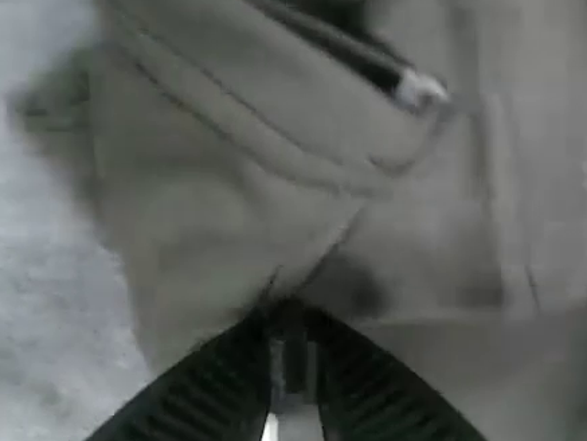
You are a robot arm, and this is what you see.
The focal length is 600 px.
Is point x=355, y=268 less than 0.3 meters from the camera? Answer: yes
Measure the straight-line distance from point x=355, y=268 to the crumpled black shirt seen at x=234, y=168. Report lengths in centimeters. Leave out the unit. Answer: 3.3
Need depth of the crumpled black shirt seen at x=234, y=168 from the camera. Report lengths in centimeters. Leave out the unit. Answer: 12.1
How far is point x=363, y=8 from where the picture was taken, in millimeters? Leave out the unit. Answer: 105
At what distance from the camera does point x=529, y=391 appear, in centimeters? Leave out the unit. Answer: 13.6
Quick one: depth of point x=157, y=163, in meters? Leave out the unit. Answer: 0.122
